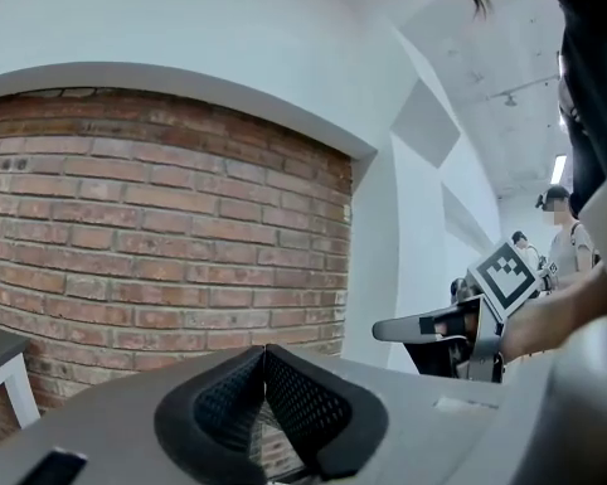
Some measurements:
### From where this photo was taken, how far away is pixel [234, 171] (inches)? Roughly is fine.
19

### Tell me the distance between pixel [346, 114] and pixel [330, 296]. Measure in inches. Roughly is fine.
23

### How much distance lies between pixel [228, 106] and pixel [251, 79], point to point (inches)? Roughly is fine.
4

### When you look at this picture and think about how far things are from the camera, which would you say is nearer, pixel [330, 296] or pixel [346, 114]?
pixel [346, 114]

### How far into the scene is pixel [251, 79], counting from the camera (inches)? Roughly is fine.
15

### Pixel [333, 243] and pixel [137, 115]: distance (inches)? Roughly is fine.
28

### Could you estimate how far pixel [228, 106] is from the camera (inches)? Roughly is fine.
17

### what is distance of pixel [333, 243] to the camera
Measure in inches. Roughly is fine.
26

